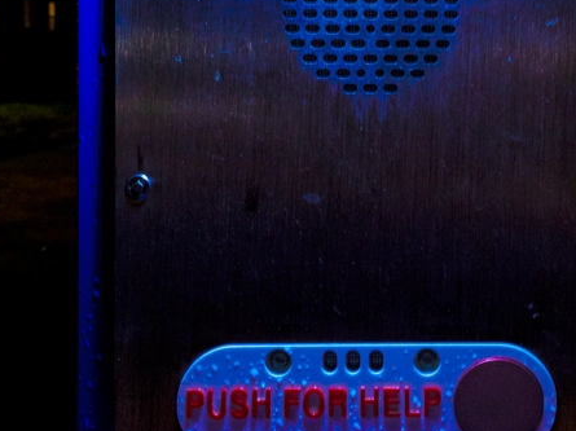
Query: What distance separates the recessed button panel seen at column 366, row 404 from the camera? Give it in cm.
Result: Approximately 55.9 cm.
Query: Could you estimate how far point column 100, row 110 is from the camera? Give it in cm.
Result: Approximately 57.0 cm.
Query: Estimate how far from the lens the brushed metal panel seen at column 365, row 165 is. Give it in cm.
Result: Approximately 55.7 cm.
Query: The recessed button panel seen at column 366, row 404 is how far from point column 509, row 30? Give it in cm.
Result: Approximately 16.7 cm.
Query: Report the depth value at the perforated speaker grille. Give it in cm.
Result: Approximately 55.7 cm.
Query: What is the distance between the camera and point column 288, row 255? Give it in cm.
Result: Approximately 55.6 cm.
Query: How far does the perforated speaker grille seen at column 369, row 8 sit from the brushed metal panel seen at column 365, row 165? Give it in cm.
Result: Approximately 6.5 cm.
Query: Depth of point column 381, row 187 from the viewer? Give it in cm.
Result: Approximately 55.7 cm.
